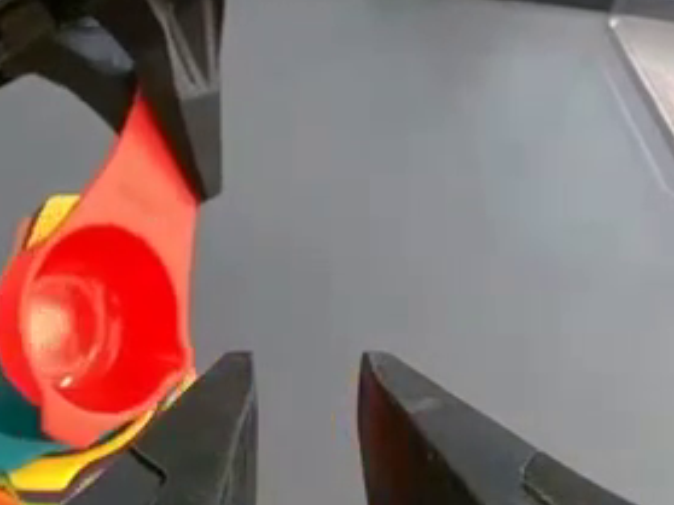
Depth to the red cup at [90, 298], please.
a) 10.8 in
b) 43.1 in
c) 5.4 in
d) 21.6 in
a
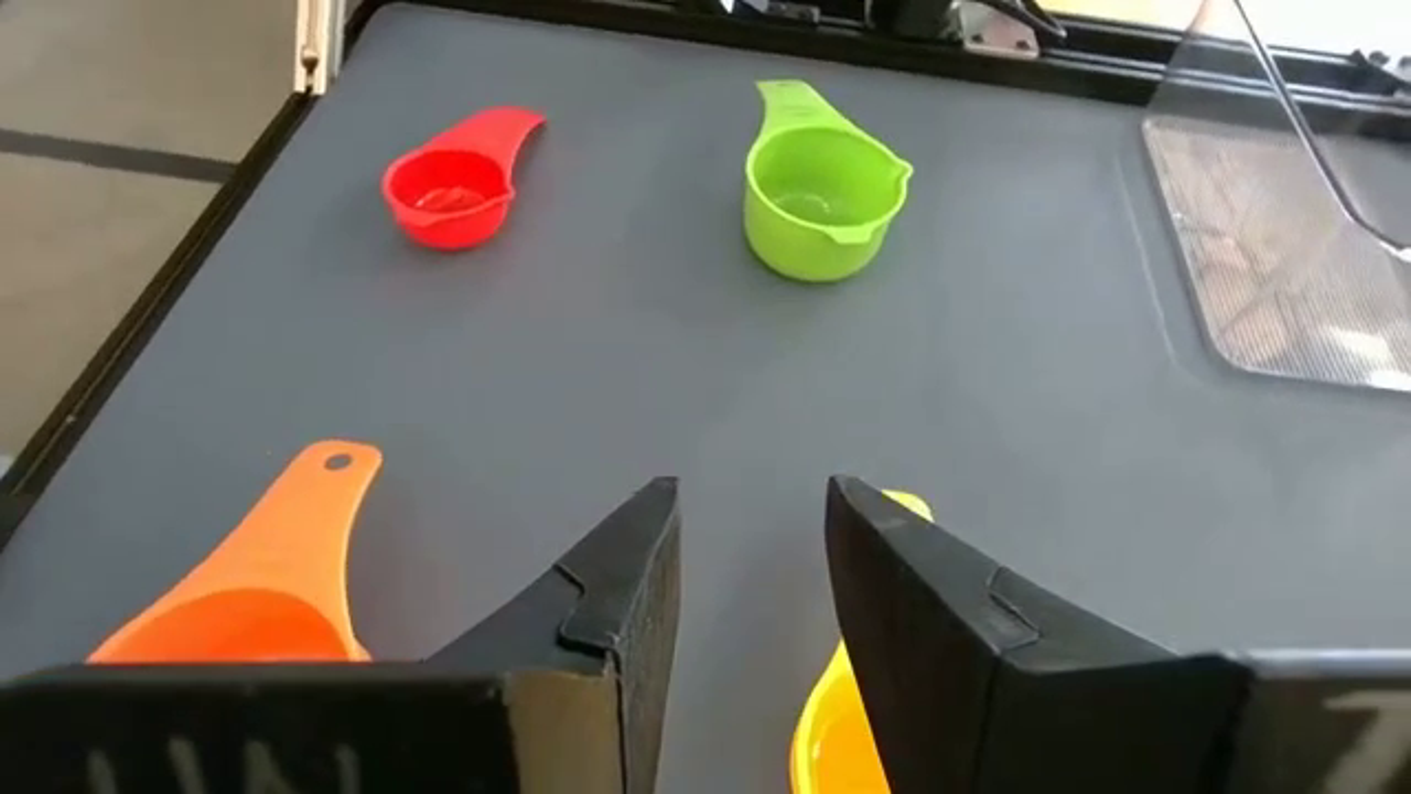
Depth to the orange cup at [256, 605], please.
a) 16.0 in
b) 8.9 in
b
